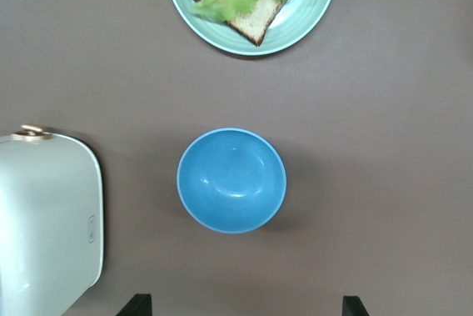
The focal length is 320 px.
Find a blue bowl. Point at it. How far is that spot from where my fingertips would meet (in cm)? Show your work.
Where the fingertips would meet: pixel (248, 302), depth ≈ 16.4 cm
Blue bowl: pixel (231, 177), depth ≈ 43.8 cm
Forward = object depth - fingertip depth = 43.8 - 16.4 = 27.4 cm
Right of the fingertips ≈ -4.0 cm
Down from the fingertips ≈ -6.7 cm
Distance = √(forward² + right² + down²) = √(27.4² + (-4.0)² + (-6.7)²) = 28.5 cm
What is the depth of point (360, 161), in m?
0.446
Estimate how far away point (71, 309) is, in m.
0.512
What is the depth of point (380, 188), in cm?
45.6
